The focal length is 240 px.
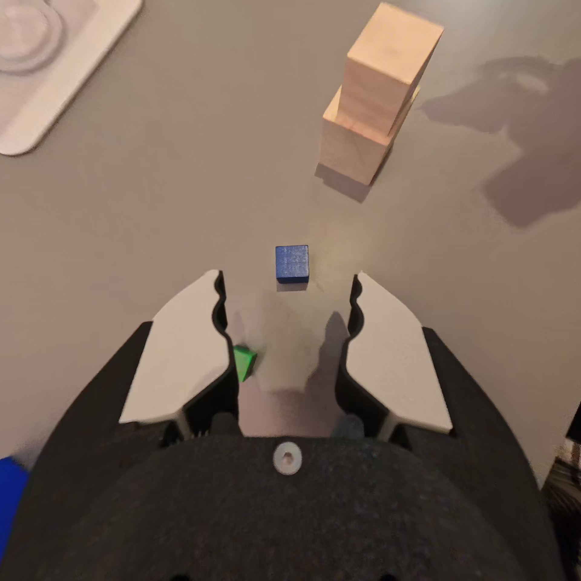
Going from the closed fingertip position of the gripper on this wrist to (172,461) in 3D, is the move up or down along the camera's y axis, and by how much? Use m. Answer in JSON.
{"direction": "down", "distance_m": 0.044}

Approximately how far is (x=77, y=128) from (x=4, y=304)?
0.179 meters

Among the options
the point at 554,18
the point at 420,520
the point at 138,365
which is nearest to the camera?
the point at 420,520

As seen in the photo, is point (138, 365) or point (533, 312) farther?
point (533, 312)

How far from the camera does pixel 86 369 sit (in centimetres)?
20.5

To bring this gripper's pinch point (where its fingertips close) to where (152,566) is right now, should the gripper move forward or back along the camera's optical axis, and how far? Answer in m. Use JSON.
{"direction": "back", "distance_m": 0.107}

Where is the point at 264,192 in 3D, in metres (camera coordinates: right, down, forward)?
(-0.024, -0.088, 0.220)

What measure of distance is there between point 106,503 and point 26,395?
254 mm

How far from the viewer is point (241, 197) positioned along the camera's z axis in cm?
22.0

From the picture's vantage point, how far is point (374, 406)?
0.213 feet

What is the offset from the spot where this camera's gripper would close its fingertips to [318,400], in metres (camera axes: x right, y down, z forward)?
(0.023, 0.097, 0.049)

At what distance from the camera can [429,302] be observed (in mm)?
198

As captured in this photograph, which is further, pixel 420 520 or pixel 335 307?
pixel 335 307

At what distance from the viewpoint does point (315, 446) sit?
5.1cm

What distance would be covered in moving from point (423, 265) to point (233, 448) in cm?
20.2

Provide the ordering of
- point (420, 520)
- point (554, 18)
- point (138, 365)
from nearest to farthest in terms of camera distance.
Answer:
point (420, 520)
point (138, 365)
point (554, 18)

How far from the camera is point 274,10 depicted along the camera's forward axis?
0.246 m

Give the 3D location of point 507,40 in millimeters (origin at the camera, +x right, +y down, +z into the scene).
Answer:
(202, -232, 227)

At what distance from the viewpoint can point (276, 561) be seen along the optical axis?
38mm

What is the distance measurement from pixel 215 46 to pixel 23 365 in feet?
1.135

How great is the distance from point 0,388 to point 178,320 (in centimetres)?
24.7

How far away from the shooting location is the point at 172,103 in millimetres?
238

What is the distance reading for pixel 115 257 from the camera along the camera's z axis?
218 millimetres

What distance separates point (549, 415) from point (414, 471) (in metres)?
0.223

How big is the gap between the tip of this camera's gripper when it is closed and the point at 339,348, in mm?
88

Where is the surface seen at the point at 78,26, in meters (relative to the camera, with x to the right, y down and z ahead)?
(-0.219, -0.273, 0.252)

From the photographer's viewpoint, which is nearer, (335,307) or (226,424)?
(226,424)
